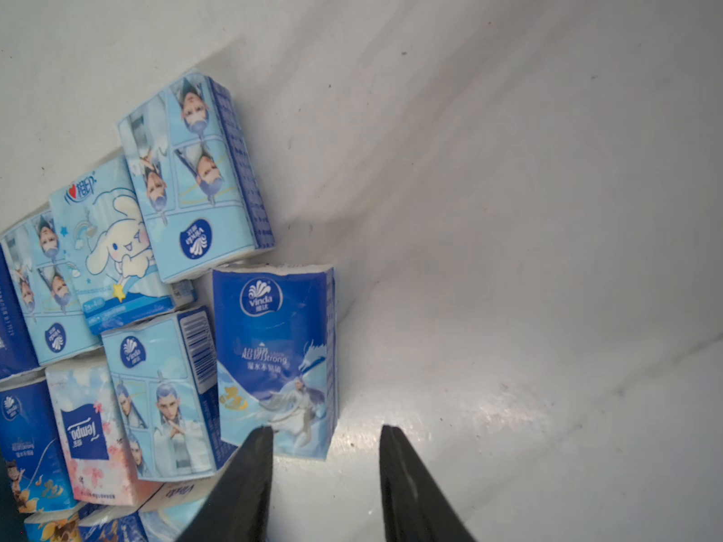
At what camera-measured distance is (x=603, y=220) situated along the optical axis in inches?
4.77

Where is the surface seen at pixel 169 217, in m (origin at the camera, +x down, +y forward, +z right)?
(-0.022, 0.124, -0.085)

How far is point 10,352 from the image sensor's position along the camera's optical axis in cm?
15.2

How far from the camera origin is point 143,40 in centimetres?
14.9

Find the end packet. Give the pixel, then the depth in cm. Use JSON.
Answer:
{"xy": [278, 361], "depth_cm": 10.9}

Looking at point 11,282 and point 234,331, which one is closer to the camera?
point 234,331

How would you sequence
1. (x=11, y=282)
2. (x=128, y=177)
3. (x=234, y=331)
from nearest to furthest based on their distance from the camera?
(x=234, y=331), (x=128, y=177), (x=11, y=282)

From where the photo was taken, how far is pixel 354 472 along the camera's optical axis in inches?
5.90

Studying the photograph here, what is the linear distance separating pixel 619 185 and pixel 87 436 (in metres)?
0.27

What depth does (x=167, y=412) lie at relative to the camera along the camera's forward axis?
13.4cm

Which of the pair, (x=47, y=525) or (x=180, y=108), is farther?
(x=47, y=525)

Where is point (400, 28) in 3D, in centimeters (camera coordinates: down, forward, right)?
(-9.2, 12.7, 1.5)

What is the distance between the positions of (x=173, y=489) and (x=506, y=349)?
181 mm

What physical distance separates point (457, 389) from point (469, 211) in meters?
0.07

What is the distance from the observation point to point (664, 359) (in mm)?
122

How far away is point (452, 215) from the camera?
130 mm

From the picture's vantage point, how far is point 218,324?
0.11m

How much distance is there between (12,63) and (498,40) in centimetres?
28.4
